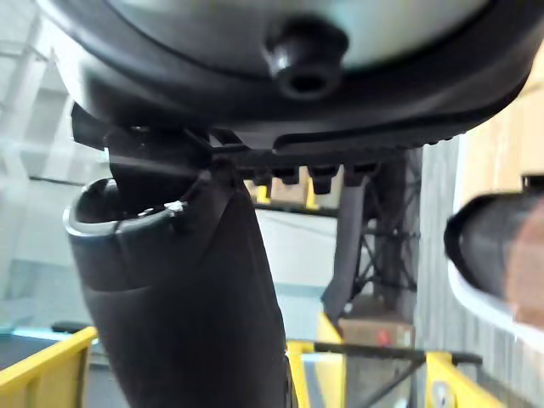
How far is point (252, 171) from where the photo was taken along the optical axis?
0.086 meters

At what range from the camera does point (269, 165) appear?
0.268 ft

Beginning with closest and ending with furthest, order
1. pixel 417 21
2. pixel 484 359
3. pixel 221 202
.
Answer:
pixel 417 21 → pixel 221 202 → pixel 484 359

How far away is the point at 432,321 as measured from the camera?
1109mm

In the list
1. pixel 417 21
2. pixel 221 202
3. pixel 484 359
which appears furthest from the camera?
pixel 484 359

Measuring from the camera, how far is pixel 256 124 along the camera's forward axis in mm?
59

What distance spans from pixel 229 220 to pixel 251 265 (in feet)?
0.053

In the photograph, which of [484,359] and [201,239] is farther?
[484,359]

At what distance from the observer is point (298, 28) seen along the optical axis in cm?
4.3

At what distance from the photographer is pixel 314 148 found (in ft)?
0.224

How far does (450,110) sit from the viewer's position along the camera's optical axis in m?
0.061

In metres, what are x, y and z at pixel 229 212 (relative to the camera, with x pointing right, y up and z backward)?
(-0.013, -0.001, -0.069)

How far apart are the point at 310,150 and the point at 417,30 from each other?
3.3 cm

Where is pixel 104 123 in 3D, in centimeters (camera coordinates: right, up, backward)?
(-4.3, 2.1, -6.4)

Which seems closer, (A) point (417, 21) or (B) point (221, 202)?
(A) point (417, 21)

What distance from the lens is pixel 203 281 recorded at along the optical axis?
64 millimetres

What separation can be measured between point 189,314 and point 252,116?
5.0 centimetres

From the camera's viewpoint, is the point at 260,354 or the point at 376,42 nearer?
the point at 376,42

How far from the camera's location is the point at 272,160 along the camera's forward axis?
0.079m

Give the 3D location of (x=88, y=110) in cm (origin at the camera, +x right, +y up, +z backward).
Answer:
(-4.5, 2.3, -6.1)
